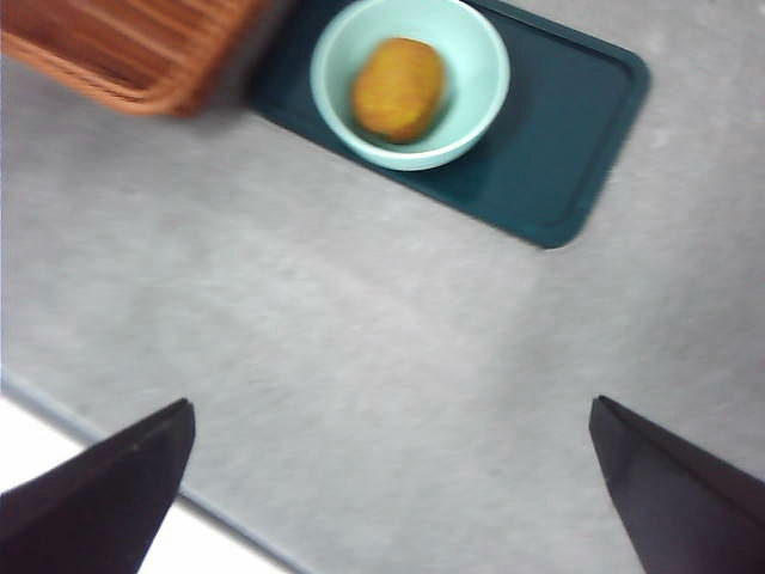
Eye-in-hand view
Q1. Camera-to-mint-green bowl @ <479, 59> range, in mm?
A1. The mint-green bowl @ <479, 59> sits about 361 millimetres away.

Q2. How wide is the brownish-orange fruit @ <398, 89> where the fingers would close on it, in mm?
A2. 60 millimetres wide.

Q3. How far does the grey desk @ <359, 336> lie from the point of view of this shot, in mm?
A3. It's roughly 363 millimetres from the lens.

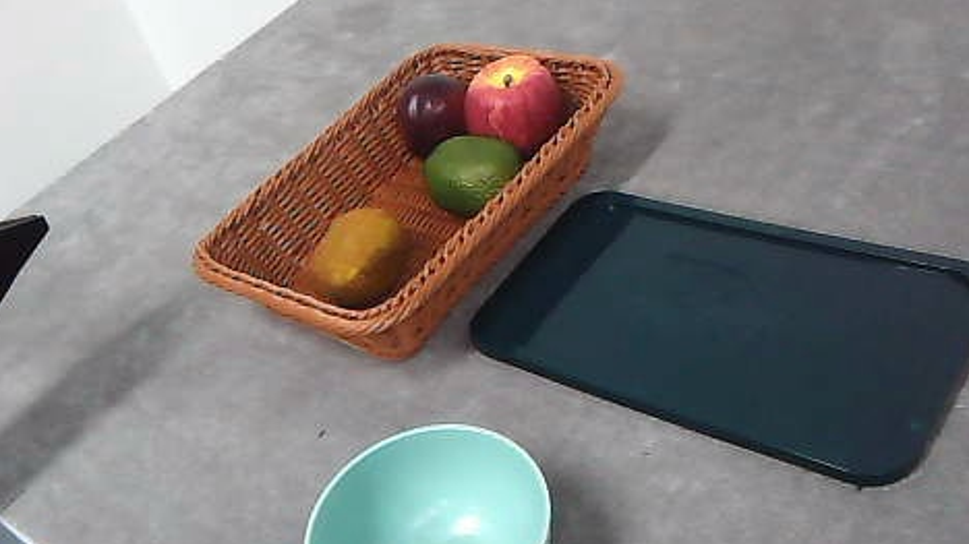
Q4. Camera-to-dark teal tray @ <738, 323> range, in mm?
A4. The dark teal tray @ <738, 323> sits about 540 millimetres away.

Q5. How far does the basket @ <404, 191> lie from the point of view of this shot, in mm?
A5. It's roughly 715 millimetres from the lens.

